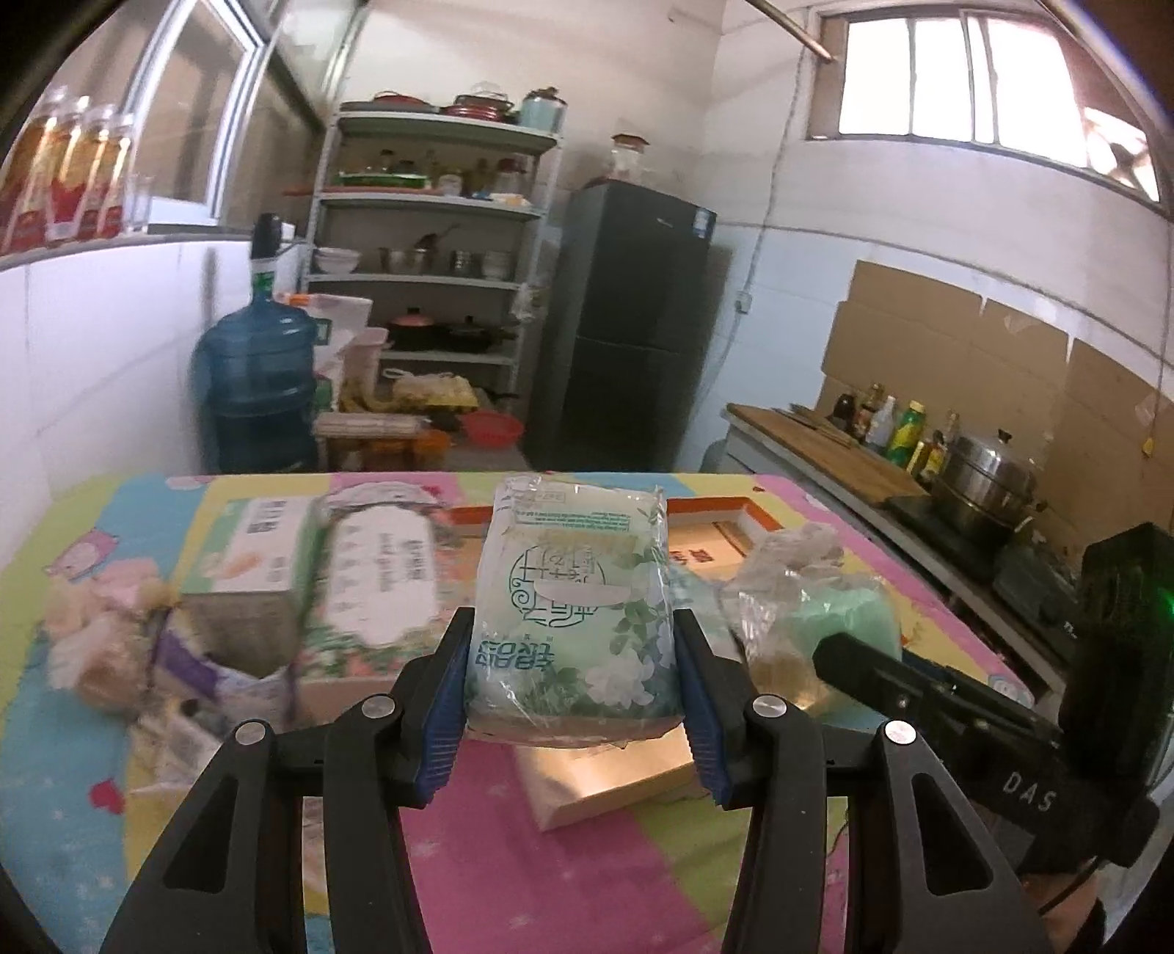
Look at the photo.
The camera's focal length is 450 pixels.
**Can you estimate how wide the green-and-white floral tissue pack seen at 572,660 actually is in centimetres? Just the number.**
4.7

**Taking depth into account, what's the distance between the dark fridge seen at 625,336 and the colourful table cover seen at 642,879 in centimetres? Just the number.**
197.1

**Which object lies further away from the lens, the green-and-white floral tissue pack seen at 572,660 or the colourful table cover seen at 642,879?**
colourful table cover

